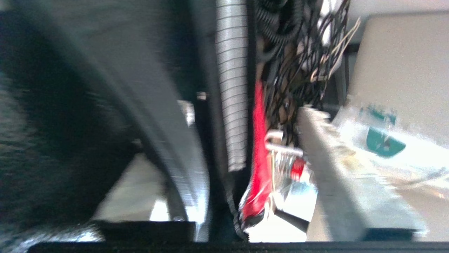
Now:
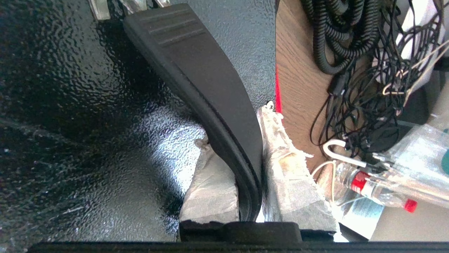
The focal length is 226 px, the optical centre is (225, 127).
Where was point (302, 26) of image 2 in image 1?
out of view
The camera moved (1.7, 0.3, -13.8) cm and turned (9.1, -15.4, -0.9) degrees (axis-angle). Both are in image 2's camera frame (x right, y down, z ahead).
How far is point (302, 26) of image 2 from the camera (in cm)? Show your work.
In image 1: out of view, so can't triangulate
Estimated depth ≈ 43.6 cm
